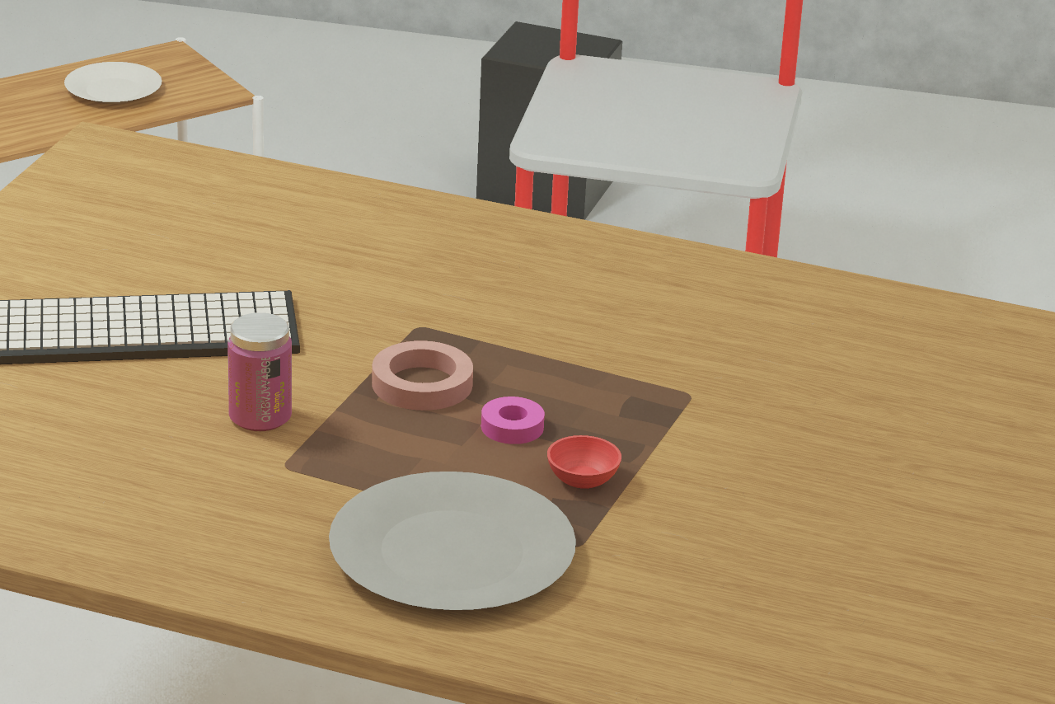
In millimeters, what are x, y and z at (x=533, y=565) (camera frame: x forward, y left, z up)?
(2792, -6, -218)

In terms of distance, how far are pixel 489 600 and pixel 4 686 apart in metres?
1.367

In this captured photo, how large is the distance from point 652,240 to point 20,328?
805 mm

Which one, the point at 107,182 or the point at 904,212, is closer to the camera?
the point at 107,182

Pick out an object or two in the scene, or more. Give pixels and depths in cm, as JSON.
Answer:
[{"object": "jar", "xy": [260, 372], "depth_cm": 296.7}, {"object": "bowl", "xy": [583, 460], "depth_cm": 297.3}]

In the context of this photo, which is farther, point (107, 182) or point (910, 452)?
point (107, 182)

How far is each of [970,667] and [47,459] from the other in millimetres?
1004

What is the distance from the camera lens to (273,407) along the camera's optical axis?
2995mm

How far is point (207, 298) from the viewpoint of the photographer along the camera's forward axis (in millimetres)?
3230

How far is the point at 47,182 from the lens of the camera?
351.0 centimetres

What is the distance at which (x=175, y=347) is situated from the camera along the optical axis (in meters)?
3.134

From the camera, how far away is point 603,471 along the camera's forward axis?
2959 millimetres

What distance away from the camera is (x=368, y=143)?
5.450 m

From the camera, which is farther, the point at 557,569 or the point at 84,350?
the point at 84,350

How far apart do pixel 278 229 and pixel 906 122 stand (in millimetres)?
2493

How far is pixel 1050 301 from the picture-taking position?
500.1 centimetres

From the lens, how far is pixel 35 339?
123.31 inches

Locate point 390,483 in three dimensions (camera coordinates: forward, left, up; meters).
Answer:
(2.899, 0.145, -0.139)
